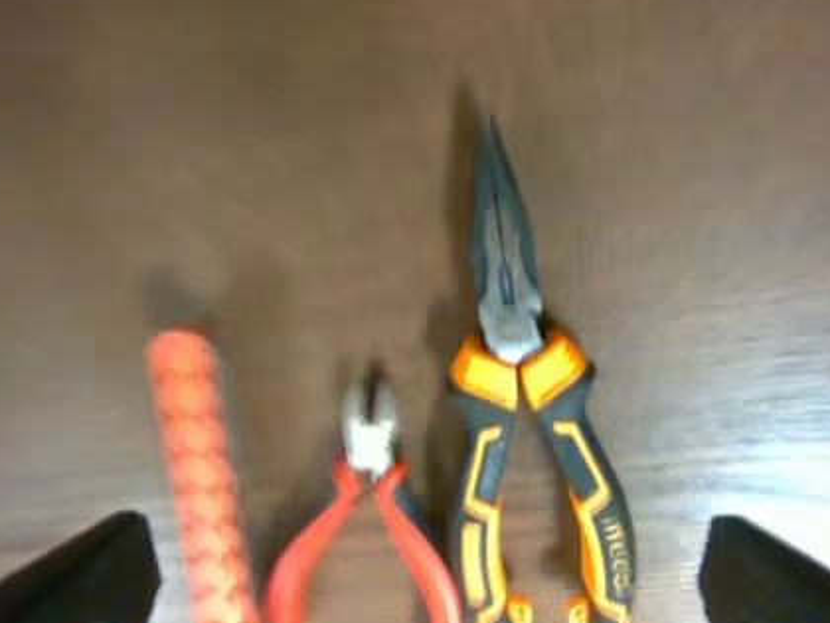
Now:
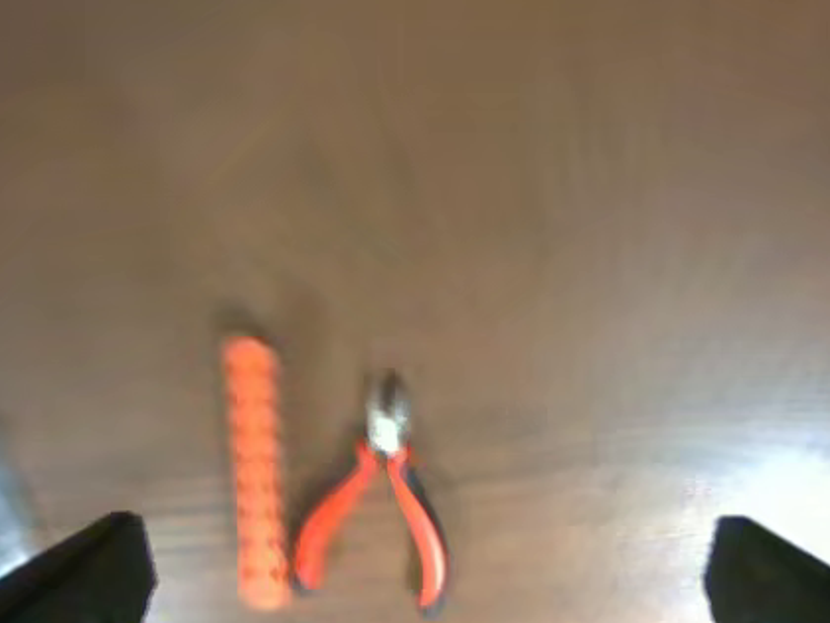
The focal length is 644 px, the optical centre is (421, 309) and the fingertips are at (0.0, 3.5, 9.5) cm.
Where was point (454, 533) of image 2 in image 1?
[468, 572]
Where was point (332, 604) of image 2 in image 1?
out of view
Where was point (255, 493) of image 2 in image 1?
[205, 533]
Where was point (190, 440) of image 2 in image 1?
[124, 461]
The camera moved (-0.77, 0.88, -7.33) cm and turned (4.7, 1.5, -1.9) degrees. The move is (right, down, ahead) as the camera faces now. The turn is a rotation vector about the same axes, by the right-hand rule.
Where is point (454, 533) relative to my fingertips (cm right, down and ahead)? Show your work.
Match in image 1: (468, 572)
Lens distortion: small
With the camera's turn undone = (468, 572) rotated by (-4.7, -1.5, 1.9) degrees = (443, 637)
Disparity in y = 637 - 533 = 104 px
Pixels from centre = 637 - 309 = 328 px
Depth = (focal length * move down - pixels from centre * move ahead) / disparity = (644 * 0.88 - 328 * (-7.33)) / 104 = (566.72 - (-2404.24)) / 104 = 2970.96 / 104 = 28.6 cm
Right of the camera = (x - centre x) * depth / focal length = (454 - 421) * 28.6 / 644 = 1.5 cm
Down from the camera = (y - centre y) * depth / focal length = (533 - 309) * 28.6 / 644 = 9.9 cm
From the fingertips = (right, down, depth) - fingertips = (1.5, 9.9, 28.6) - (0.0, 3.5, 9.5) = (1.5, 6.4, 19.1) cm
Between the fingers? no
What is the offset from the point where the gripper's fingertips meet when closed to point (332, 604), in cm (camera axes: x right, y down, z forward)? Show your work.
Match in image 1: out of view, so can't triangulate
Estimated depth: about 30.1 cm
Right of the camera = (x - centre x) * depth / focal length = (332 - 421) * 30.1 / 644 = -4.2 cm
Down from the camera = (y - centre y) * depth / focal length = (604 - 309) * 30.1 / 644 = 13.8 cm
From the fingertips = (right, down, depth) - fingertips = (-4.2, 13.8, 30.1) - (0.0, 3.5, 9.5) = (-4.2, 10.3, 20.6) cm
Between the fingers? no
